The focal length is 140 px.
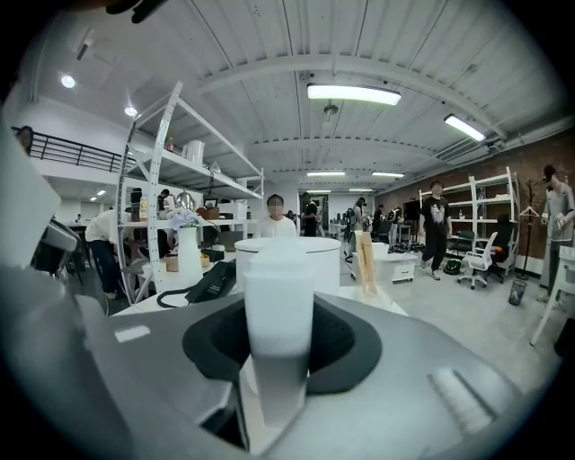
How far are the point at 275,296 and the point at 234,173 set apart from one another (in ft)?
8.283

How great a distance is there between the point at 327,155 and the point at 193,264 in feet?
13.382

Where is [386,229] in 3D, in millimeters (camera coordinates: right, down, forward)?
(2546, 118, 2933)

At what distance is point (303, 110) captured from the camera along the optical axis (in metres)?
1.919

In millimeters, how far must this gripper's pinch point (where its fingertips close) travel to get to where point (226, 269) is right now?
409

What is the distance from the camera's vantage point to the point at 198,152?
0.955 meters

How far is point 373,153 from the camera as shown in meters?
3.064

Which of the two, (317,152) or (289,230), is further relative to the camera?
(317,152)

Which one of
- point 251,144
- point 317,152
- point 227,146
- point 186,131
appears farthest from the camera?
point 317,152

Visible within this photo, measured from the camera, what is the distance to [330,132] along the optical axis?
8.171 ft

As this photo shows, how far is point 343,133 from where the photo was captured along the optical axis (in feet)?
8.138

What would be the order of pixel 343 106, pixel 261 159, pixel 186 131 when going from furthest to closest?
1. pixel 261 159
2. pixel 343 106
3. pixel 186 131

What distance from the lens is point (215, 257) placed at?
44.46 inches

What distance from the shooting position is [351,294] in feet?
1.331

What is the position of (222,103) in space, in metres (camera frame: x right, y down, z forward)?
(-0.976, -1.898, 1.598)

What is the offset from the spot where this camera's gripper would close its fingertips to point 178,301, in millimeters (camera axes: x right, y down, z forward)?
(-341, 198, 237)

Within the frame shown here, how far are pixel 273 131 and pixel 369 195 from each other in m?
4.152

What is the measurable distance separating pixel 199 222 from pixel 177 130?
1148 mm

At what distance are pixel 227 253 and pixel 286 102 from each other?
93.66 inches

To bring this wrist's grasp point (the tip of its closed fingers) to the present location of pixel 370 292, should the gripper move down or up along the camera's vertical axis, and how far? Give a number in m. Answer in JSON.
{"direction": "down", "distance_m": 0.163}

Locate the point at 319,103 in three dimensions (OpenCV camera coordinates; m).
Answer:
(0.556, -1.941, 1.720)

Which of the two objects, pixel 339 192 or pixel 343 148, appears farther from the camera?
pixel 339 192

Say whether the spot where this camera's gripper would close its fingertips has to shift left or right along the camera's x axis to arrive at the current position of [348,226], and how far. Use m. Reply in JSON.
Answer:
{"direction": "right", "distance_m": 1.525}

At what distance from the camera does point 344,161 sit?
3.811 meters

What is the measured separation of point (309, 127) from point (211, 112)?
1.820 metres

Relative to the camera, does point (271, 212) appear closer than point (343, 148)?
Yes

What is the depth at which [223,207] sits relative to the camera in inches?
60.53
